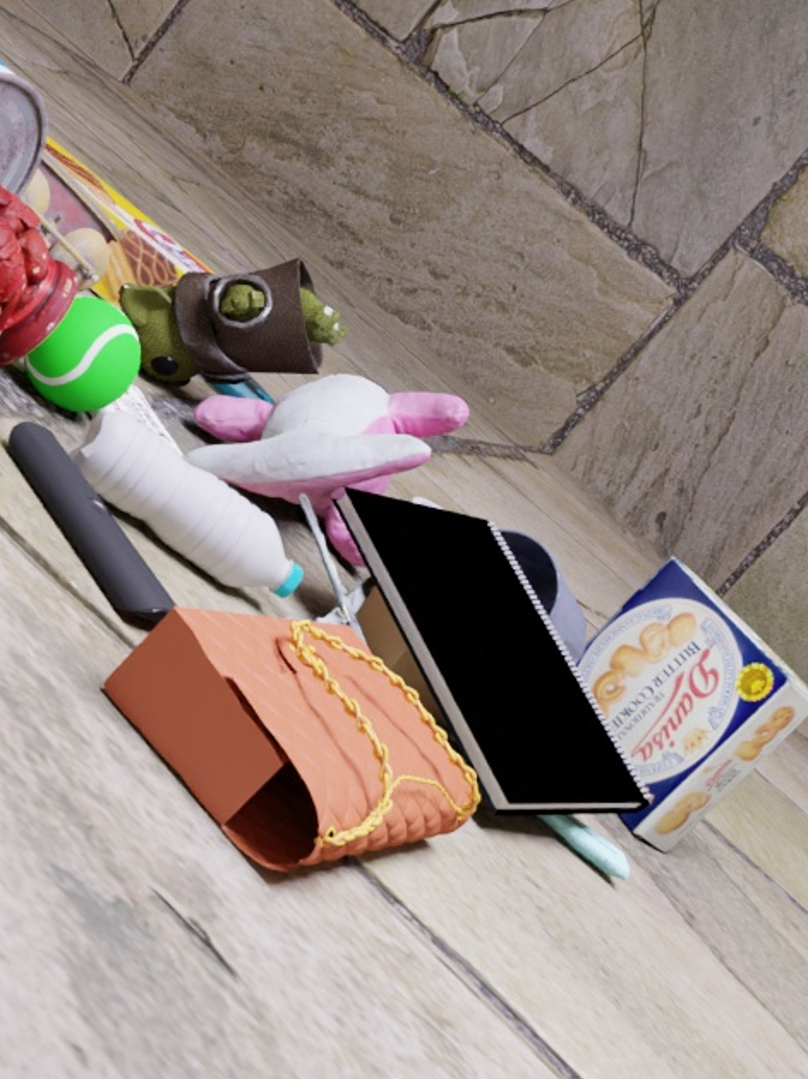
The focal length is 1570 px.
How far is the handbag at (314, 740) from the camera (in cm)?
66.3
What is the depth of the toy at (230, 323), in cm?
111.5
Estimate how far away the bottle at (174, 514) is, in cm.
82.2
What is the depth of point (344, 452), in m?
0.99
